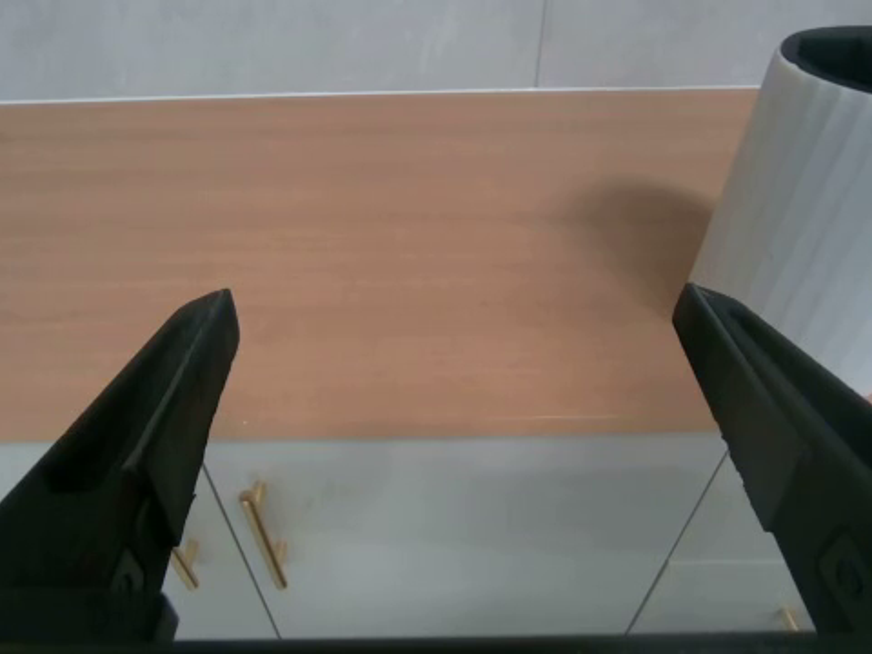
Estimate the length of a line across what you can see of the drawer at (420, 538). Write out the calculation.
Real span ≈ 39.4 cm
Edge pixels: (240, 542), (678, 533)
Span in pixels = √((678 - 240)² + (542 - 533)²) = 438 px
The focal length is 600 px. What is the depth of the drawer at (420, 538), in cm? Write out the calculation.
Distance from the camera = focal length · real span / span in pixels = 600 · 39.4 / 438 = 54.0 cm
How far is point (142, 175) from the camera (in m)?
0.668
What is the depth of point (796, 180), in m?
0.346
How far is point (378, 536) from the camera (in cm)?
52.3
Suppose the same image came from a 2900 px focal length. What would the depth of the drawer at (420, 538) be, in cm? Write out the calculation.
Distance from the camera = focal length · real span / span in pixels = 2900 · 39.4 / 438 = 260.9 cm
